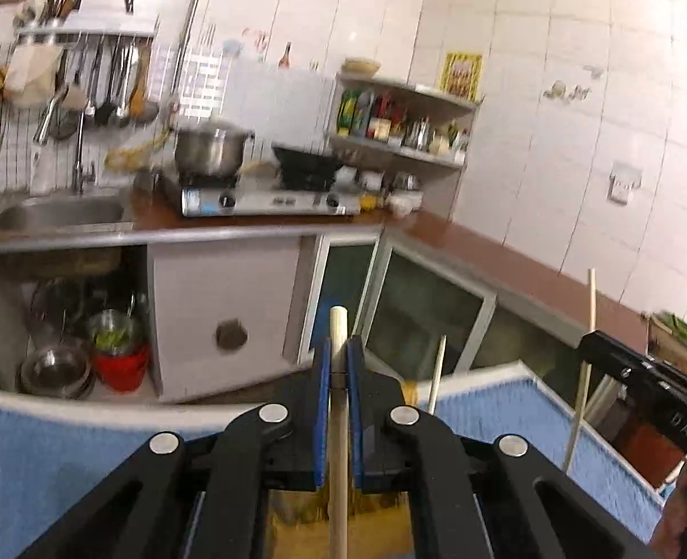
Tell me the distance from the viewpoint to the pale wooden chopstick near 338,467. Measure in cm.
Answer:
10.3 cm
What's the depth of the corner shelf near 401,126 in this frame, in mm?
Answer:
1710 mm
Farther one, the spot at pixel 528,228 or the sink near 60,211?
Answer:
the spot at pixel 528,228
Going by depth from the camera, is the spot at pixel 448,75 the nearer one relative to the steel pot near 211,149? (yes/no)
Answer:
no
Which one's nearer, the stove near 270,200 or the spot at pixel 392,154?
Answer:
the stove near 270,200
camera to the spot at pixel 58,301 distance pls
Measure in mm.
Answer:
1052 mm
